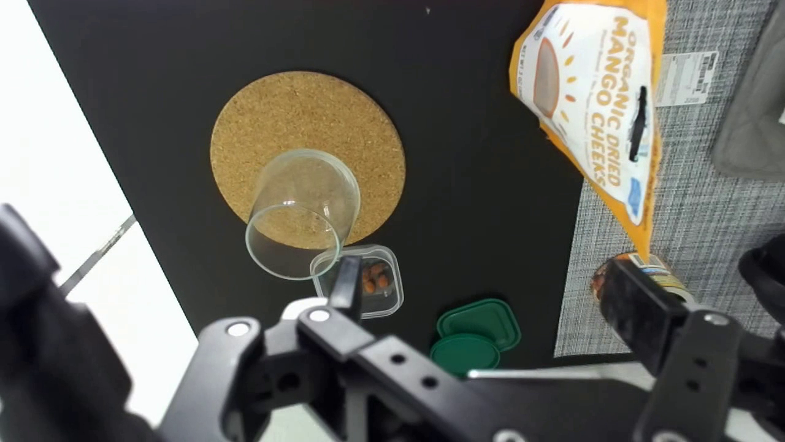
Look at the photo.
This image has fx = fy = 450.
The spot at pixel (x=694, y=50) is 0 mm above the work surface.
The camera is 394 mm above the work surface.
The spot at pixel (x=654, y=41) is 149 mm above the work surface.
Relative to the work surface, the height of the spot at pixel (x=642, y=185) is 164 mm.
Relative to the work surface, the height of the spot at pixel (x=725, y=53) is 0 mm.
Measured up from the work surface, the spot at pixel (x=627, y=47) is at 133 mm.
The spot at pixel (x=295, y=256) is 30 mm above the work surface.
